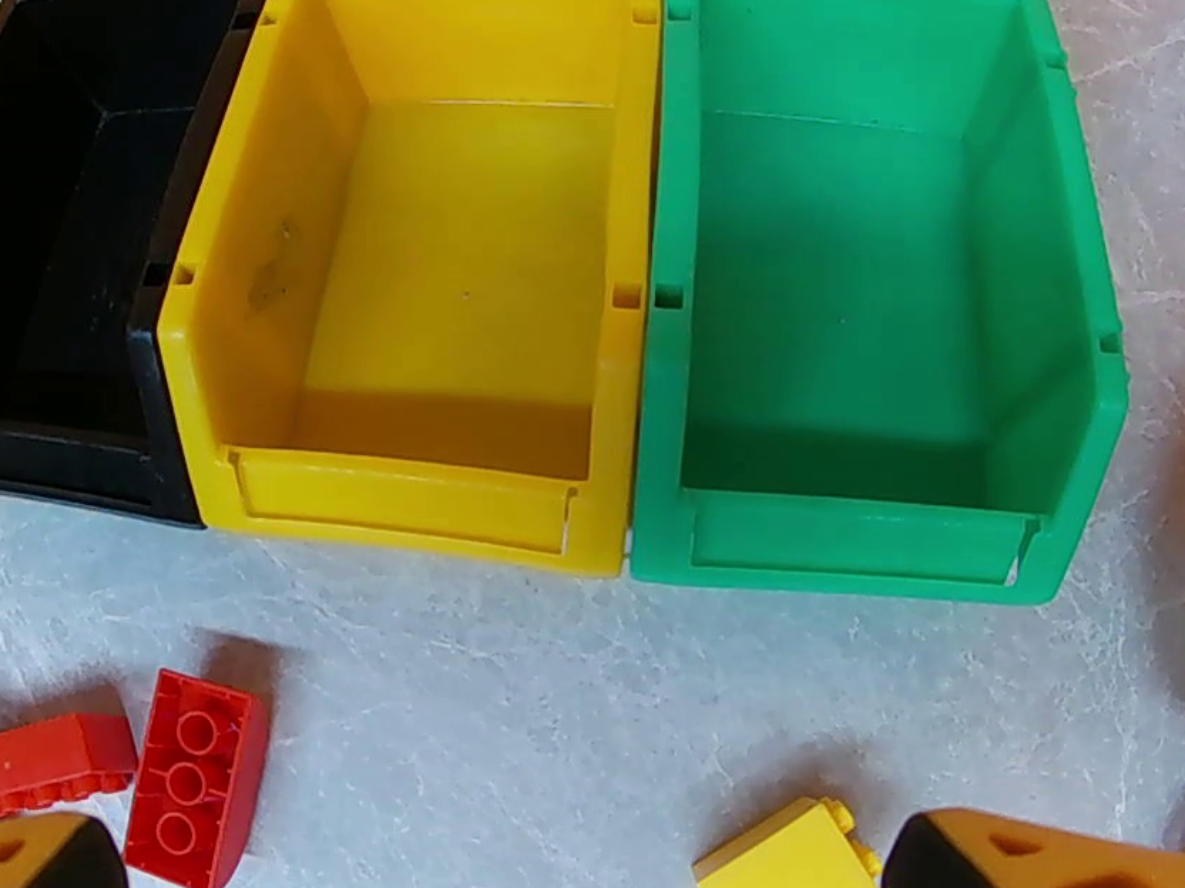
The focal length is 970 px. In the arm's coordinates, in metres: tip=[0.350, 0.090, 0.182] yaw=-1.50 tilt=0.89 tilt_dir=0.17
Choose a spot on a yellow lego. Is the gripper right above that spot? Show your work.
Yellow lego: pixel (791, 877)
Spot straight below the gripper: (568, 802)
Error right in the image ~ 0.058 m
Error up in the image ~ -0.023 m
Image right, in the arm's axes = (cos(yaw), sin(yaw)) = (cos(-1.50), sin(-1.50)) = (0.071, -0.997)
Image up, in the arm's axes = (-sin(yaw), cos(yaw)) = (0.997, 0.071)
Move = error right * image right + error up * image up = 0.058 * (0.071, -0.997) + (-0.023) * (0.997, 0.071) = (-0.019, -0.059) m
Target = tip + move = (0.350, 0.090) + (-0.019, -0.059) = (0.331, 0.031) m
Length of the move = sqrt((-0.019)**2 + (-0.059)**2) = 0.062 m
Lined up (within 0.02 m)? 0.062 >= 0.02, so no
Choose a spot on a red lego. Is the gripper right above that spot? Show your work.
Red lego: pixel (208, 735)
Spot straight below the gripper: (568, 802)
Error right in the image ~ -0.106 m
Error up in the image ~ 0.019 m
Image right, in the arm's axes = (cos(yaw), sin(yaw)) = (cos(-1.50), sin(-1.50)) = (0.071, -0.997)
Image up, in the arm's axes = (-sin(yaw), cos(yaw)) = (0.997, 0.071)
Move = error right * image right + error up * image up = -0.106 * (0.071, -0.997) + 0.019 * (0.997, 0.071) = (0.011, 0.107) m
Target = tip + move = (0.350, 0.090) + (0.011, 0.107) = (0.361, 0.197) m
Length of the move = sqrt(0.011**2 + 0.107**2) = 0.108 m
Lined up (within 0.02 m)? 0.108 >= 0.02, so no
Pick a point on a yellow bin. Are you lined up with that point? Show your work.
Yellow bin: pixel (405, 305)
Spot straight below the gripper: (568, 802)
Error right in the image ~ -0.048 m
Error up in the image ~ 0.157 m
Image right, in the arm's axes = (cos(yaw), sin(yaw)) = (cos(-1.50), sin(-1.50)) = (0.071, -0.997)
Image up, in the arm's axes = (-sin(yaw), cos(yaw)) = (0.997, 0.071)
Move = error right * image right + error up * image up = -0.048 * (0.071, -0.997) + 0.157 * (0.997, 0.071) = (0.153, 0.059) m
Target = tip + move = (0.350, 0.090) + (0.153, 0.059) = (0.503, 0.149) m
Length of the move = sqrt(0.153**2 + 0.059**2) = 0.164 m
Lined up (within 0.02 m)? 0.164 >= 0.02, so no
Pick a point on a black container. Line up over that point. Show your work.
Black container: pixel (44, 219)
Spot straight below the gripper: (568, 802)
Error right in the image ~ -0.193 m
Error up in the image ~ 0.204 m
Image right, in the arm's axes = (cos(yaw), sin(yaw)) = (cos(-1.50), sin(-1.50)) = (0.071, -0.997)
Image up, in the arm's axes = (-sin(yaw), cos(yaw)) = (0.997, 0.071)
Move = error right * image right + error up * image up = -0.193 * (0.071, -0.997) + 0.204 * (0.997, 0.071) = (0.190, 0.207) m
Target = tip + move = (0.350, 0.090) + (0.190, 0.207) = (0.540, 0.297) m
Length of the move = sqrt(0.190**2 + 0.207**2) = 0.281 m
Already lined up (within 0.02 m)? 0.281 >= 0.02, so no
